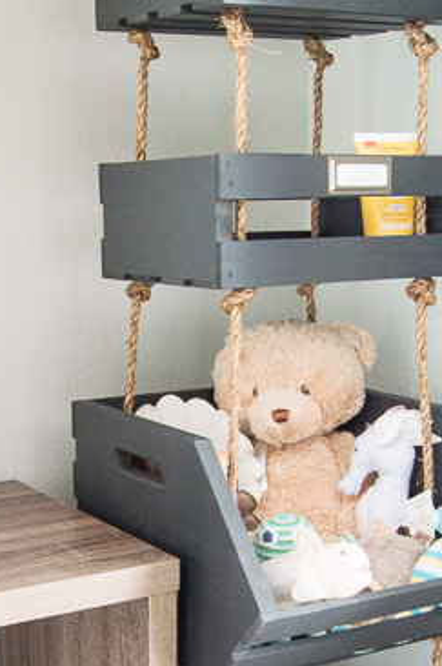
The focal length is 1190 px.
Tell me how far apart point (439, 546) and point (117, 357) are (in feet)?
1.80

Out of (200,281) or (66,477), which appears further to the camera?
(66,477)

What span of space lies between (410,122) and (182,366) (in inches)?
18.1

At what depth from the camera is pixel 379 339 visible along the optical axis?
1.72 metres

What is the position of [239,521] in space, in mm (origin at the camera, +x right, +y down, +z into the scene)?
(19, 192, 1209)

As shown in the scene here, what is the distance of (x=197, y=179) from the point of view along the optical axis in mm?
1241

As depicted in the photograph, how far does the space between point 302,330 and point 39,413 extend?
379 millimetres

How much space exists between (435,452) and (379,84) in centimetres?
53

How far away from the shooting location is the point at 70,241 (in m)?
1.63

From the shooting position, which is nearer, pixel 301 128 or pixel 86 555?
pixel 86 555

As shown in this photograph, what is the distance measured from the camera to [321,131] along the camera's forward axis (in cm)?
168

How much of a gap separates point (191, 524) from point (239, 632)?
130 millimetres

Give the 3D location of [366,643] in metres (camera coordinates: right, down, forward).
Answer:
(0.16, 0.34, 1.29)

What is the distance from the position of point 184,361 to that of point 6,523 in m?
0.47

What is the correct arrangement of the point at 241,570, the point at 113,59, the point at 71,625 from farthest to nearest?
the point at 113,59 → the point at 71,625 → the point at 241,570

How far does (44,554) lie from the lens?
125cm

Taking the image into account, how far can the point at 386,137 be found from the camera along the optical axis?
1.36 meters

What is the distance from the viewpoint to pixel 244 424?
153 cm

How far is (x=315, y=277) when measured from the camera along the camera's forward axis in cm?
129

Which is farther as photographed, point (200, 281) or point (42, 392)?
point (42, 392)

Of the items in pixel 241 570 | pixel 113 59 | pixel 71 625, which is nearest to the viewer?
pixel 241 570

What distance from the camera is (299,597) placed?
48.7 inches

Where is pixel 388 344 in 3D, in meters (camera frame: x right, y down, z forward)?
(0.23, 0.02, 1.70)
